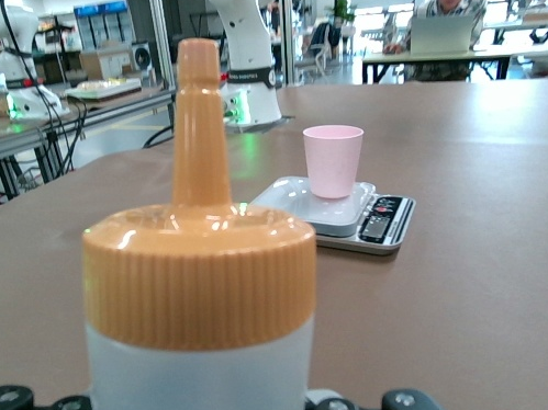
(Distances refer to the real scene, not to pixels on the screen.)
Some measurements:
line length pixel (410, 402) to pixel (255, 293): 6 cm
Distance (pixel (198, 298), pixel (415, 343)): 34 cm
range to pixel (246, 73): 108 cm
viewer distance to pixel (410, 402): 11 cm
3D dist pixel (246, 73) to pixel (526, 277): 83 cm
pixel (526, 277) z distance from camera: 44 cm
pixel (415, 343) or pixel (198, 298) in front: Pixel (198, 298)
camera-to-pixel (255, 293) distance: 8 cm
